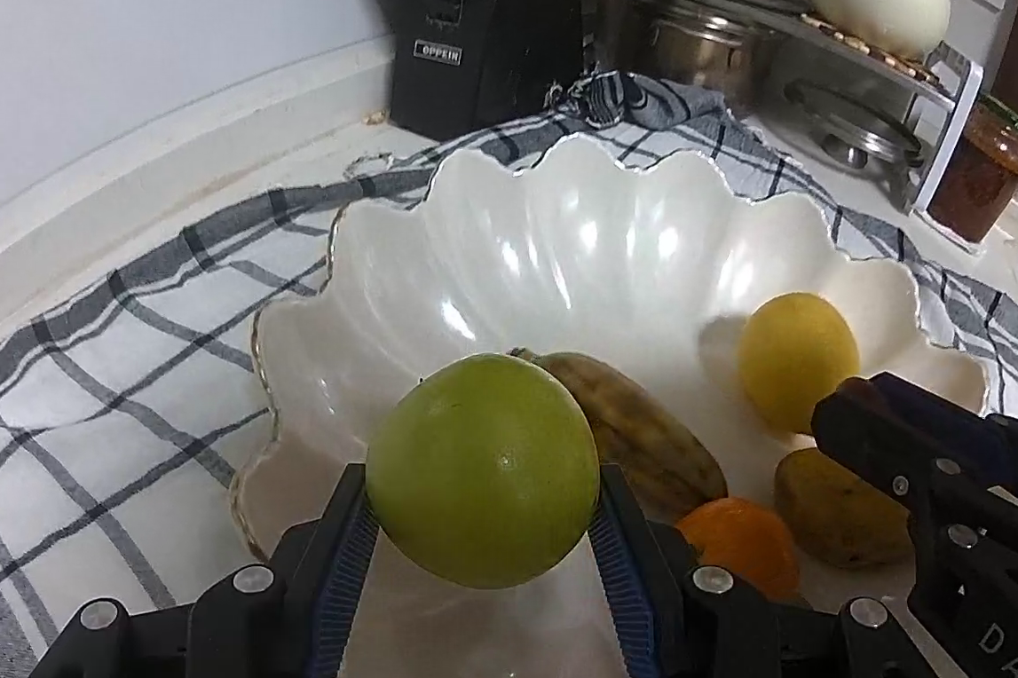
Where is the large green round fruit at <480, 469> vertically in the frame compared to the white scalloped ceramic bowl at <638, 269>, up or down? down
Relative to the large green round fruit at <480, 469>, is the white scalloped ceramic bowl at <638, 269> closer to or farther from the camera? farther
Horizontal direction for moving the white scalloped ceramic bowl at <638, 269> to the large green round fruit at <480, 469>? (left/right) left
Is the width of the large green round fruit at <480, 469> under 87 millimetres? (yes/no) yes
